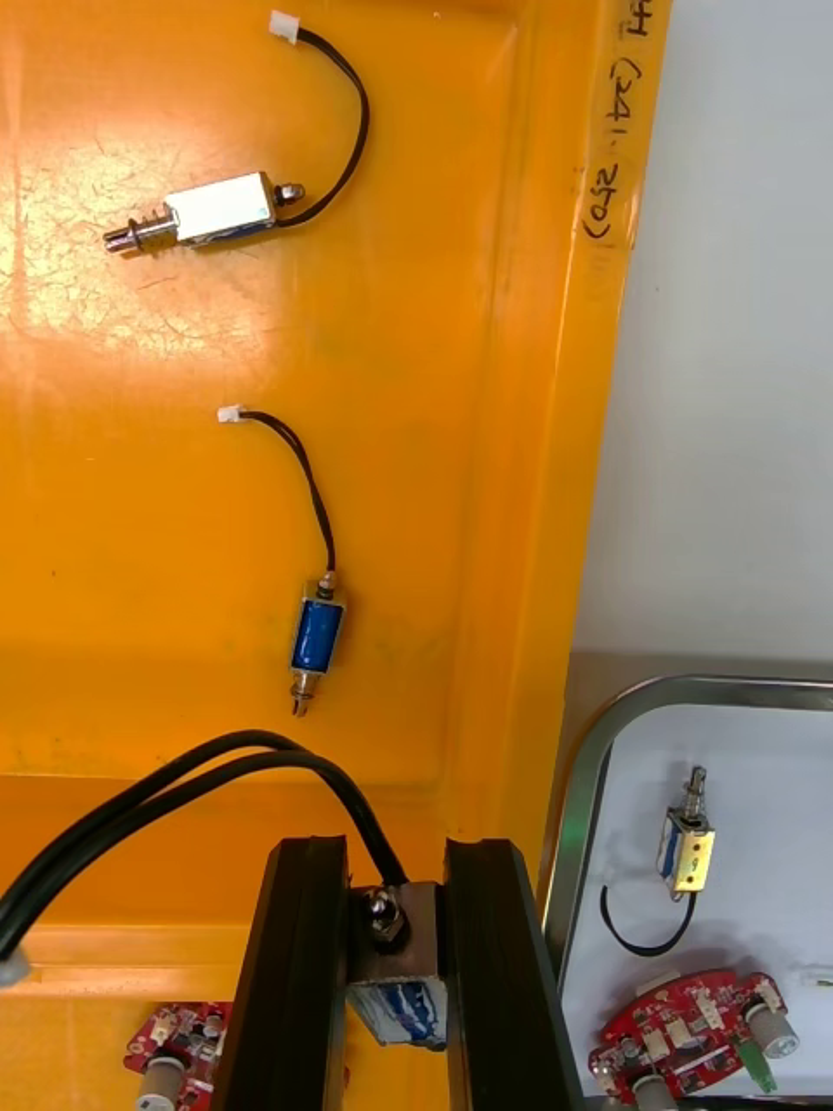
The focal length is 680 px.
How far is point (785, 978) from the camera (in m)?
0.31
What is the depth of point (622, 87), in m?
0.15
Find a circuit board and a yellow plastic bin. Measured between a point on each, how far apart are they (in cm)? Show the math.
Circuit board: pixel (698, 1032), depth: about 30.4 cm
Yellow plastic bin: pixel (446, 360), depth: about 23.0 cm
Offset across the image: about 30.7 cm
Depth offset = 30.4 - 23.0 = 7.4 cm
Straight-line distance = sqrt(offset across the image^2 + depth offset^2) = sqrt(30.7^2 + 7.4^2) = 31.6 cm
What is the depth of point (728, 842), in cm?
28.9
